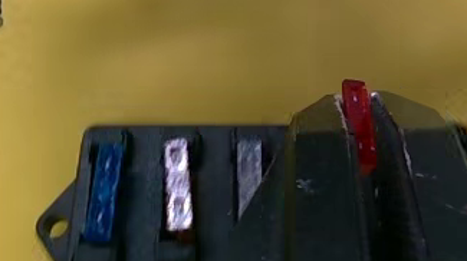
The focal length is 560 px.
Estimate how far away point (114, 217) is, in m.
0.119
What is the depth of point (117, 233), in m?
0.118
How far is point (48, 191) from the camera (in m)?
0.138
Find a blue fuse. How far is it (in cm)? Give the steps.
Pixel: (108, 169)
Edge pixels: (95, 243), (112, 144)
Apparent size = √((112 − 95)² + (243 − 144)²) = 100 px
Real size ≈ 2.2 cm
Distance = focal length × real size ÷ apparent size = 560 × 2.2 ÷ 100 = 12.3 cm
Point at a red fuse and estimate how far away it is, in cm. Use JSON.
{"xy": [357, 101], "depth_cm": 9.6}
